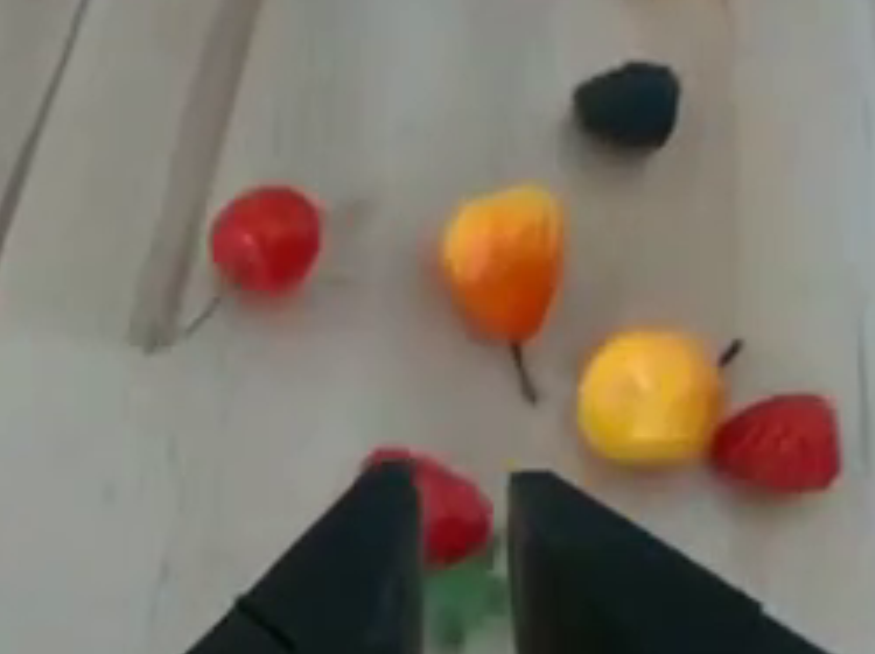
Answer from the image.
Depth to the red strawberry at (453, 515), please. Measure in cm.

22.1 cm

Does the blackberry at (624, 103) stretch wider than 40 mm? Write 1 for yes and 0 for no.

0

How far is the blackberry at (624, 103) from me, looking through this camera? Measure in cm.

28.6 cm

